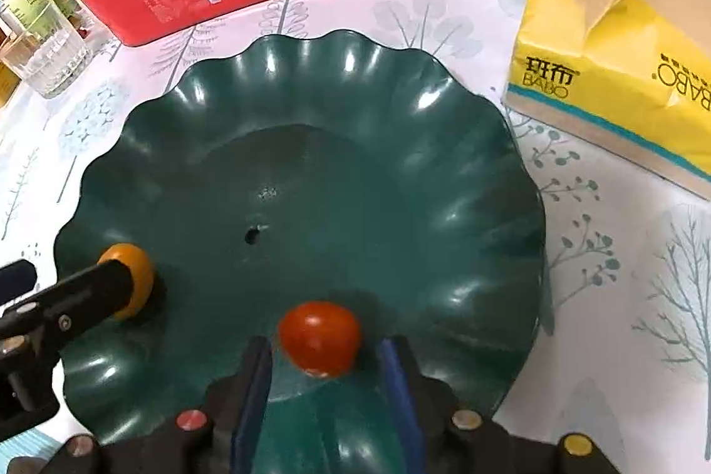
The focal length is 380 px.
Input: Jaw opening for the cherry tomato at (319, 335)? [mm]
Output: approximately 30 millimetres
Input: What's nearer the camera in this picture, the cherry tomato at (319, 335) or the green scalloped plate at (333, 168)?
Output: the cherry tomato
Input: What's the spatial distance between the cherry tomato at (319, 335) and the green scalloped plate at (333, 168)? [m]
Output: approximately 0.083 metres
